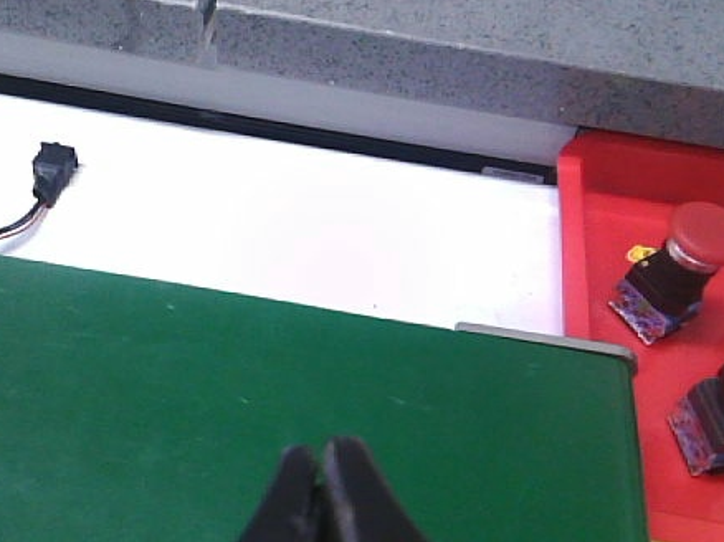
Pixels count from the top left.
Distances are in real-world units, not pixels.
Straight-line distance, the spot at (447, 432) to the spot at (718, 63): 27.2 centimetres.
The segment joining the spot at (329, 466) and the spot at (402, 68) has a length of 38.1 centimetres.
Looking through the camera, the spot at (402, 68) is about 45.6 centimetres away.
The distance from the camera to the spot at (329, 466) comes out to 10.2 centimetres.
